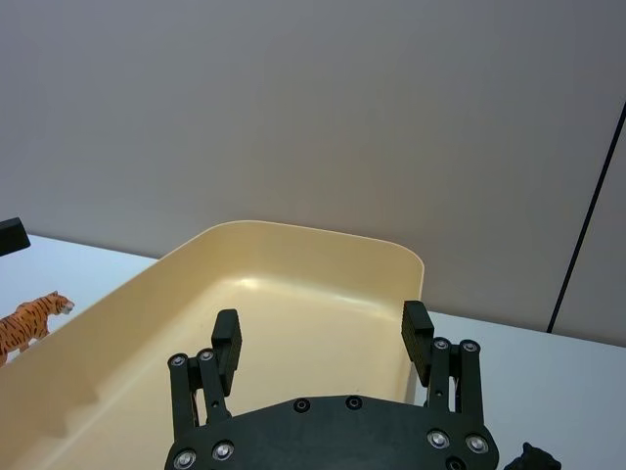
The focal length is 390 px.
The camera is separated from the surface at 19,339 by thirty-four centimetres.
From where the picture was taken, the surface at 365,269 is about forty-four centimetres away.
Of the two, the surface at 66,339 and the surface at 424,345, the farther is the surface at 66,339.
The camera is separated from the surface at 494,174 by thirty-eight centimetres.
As for the surface at 112,377 and the surface at 436,238, the farther away is the surface at 436,238.
The surface at 112,377 and the surface at 436,238 are thirty-four centimetres apart.
